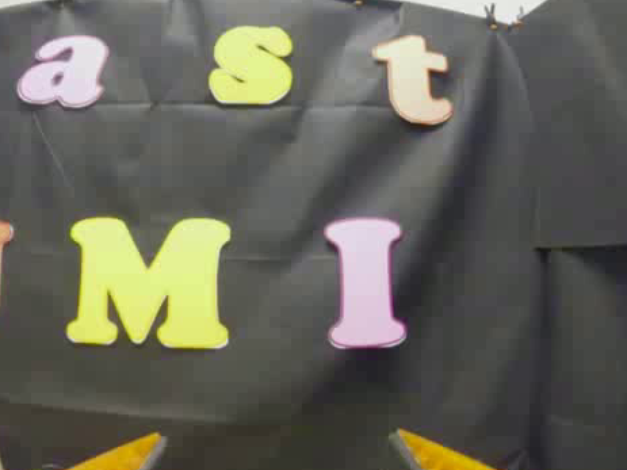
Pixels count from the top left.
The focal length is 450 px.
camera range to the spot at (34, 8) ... 0.85 meters
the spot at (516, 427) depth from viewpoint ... 0.90 meters
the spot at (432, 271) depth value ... 0.94 meters
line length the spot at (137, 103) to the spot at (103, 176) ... 0.22 meters
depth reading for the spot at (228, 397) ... 0.85 meters
